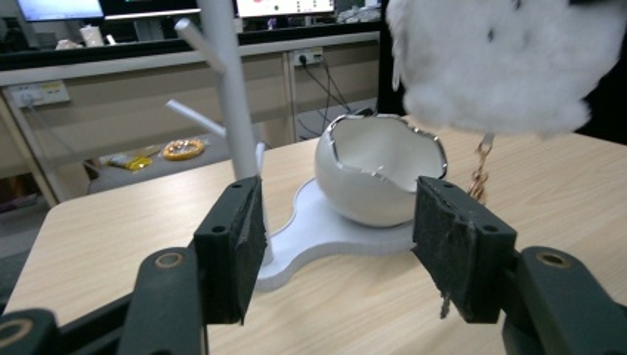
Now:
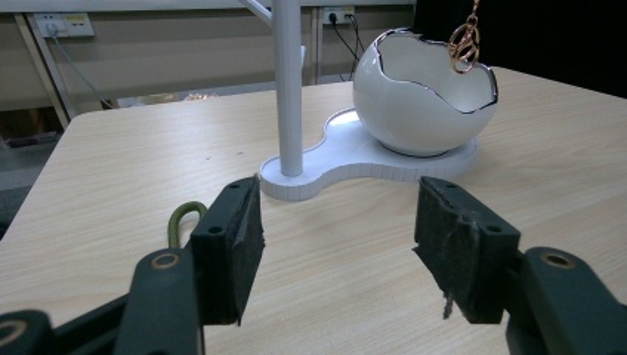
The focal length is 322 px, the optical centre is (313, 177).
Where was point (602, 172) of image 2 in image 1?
[552, 221]
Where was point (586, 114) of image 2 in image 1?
[537, 154]
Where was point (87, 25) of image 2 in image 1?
[63, 91]
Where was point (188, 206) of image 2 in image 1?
hidden
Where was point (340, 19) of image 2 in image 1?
[310, 60]
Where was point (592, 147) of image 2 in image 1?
[543, 192]
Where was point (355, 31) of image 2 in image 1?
[326, 70]
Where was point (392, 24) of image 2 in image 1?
[361, 59]
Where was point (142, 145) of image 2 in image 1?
[120, 238]
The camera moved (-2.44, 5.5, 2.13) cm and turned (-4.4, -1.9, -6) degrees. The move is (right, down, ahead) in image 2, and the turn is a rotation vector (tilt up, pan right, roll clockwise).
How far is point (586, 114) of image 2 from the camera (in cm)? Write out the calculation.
In image 1: (537, 154)
Lens distortion: small
Corrected for the turn = (537, 154) rotated by (4.4, 1.9, 6) degrees = (557, 153)
Parallax in y = 153 - 114 = 39 px
Pixels from centre = 153 - 177 = -24 px
Depth = (focal length * move down - pixels from centre * move ahead) / parallax = (322 * 5.5 - (-24) * 2.13) / 39 = (1771 - (-51.12)) / 39 = 1822.12 / 39 = 46.7 cm
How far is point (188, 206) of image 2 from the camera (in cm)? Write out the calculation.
In image 1: hidden, so can't triangulate
Depth ~ 24.8 cm
